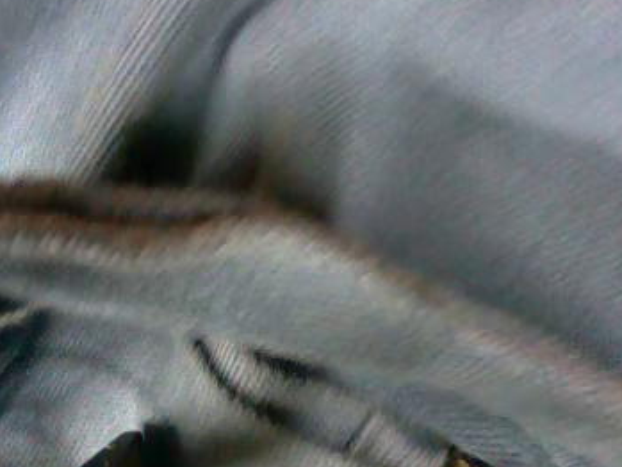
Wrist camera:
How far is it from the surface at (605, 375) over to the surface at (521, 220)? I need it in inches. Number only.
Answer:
1.1
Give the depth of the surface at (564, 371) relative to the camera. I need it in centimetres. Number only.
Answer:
8.7
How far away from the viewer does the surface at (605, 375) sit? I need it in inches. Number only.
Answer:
3.5
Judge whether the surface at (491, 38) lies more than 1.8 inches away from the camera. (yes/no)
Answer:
Yes
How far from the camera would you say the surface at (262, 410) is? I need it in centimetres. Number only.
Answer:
9.9
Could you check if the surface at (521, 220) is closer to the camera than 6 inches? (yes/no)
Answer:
Yes
